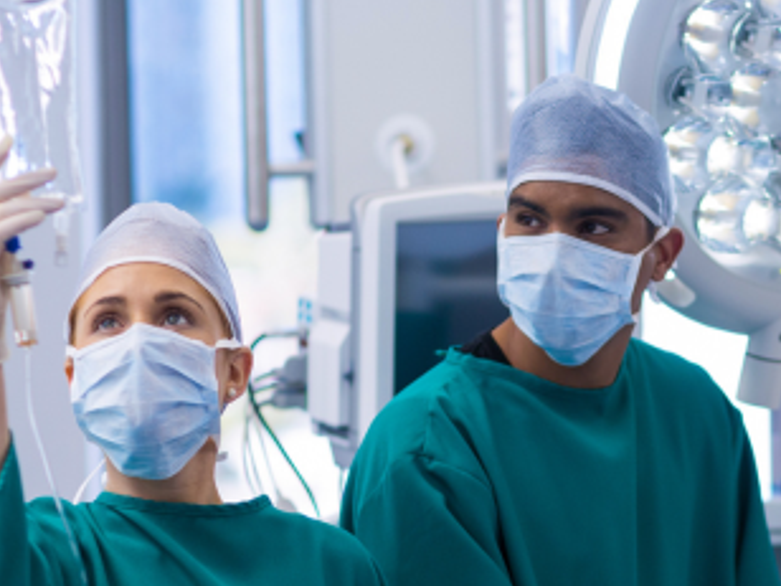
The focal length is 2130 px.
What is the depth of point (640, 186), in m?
2.08
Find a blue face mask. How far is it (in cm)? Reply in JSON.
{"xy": [148, 399], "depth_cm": 174.7}
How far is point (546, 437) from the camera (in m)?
2.11
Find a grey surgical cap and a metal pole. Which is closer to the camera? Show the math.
Grey surgical cap: pixel (166, 249), depth: about 182.1 cm
Metal pole: pixel (254, 67), depth: about 281.1 cm
Depths: 182.1 < 281.1
Closer to the camera: grey surgical cap
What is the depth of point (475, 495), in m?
2.03
